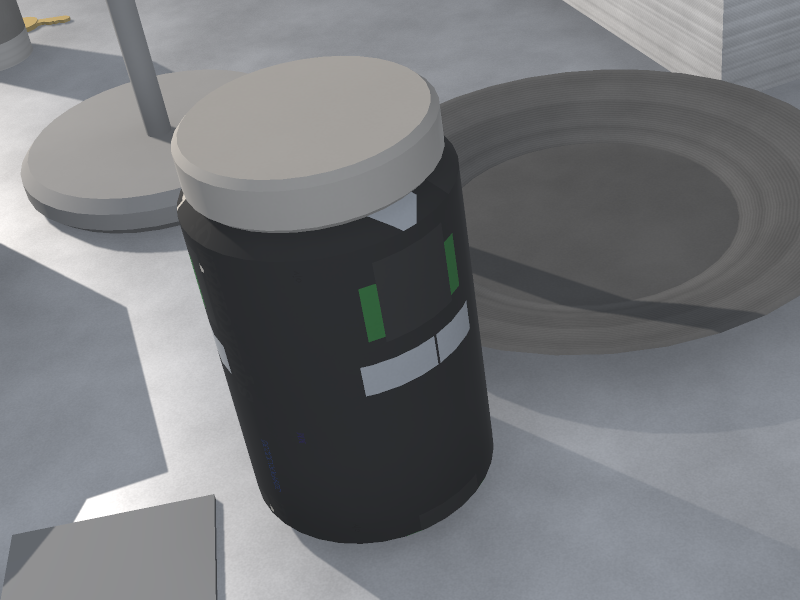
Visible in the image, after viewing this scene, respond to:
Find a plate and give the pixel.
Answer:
[625,208]

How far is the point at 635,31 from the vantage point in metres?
0.580

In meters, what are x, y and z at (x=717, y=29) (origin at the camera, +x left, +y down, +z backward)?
(-0.140, -0.120, -0.510)

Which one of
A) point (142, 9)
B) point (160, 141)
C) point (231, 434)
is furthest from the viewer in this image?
point (142, 9)

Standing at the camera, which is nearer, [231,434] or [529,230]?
[231,434]

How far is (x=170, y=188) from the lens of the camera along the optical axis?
0.499 m

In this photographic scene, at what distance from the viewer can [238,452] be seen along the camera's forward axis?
0.385 m

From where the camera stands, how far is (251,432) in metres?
0.331

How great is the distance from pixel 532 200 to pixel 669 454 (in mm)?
152

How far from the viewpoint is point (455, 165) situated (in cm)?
30.2

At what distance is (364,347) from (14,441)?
0.565ft

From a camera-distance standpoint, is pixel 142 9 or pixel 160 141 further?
pixel 142 9

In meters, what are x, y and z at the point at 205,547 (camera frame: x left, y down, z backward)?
(0.059, 0.075, -0.350)

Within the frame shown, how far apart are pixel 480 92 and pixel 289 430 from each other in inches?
10.33

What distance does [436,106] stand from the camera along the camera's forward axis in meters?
0.291

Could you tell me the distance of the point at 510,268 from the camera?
1.446ft

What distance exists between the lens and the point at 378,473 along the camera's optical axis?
321mm

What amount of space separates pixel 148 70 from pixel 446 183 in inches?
10.38
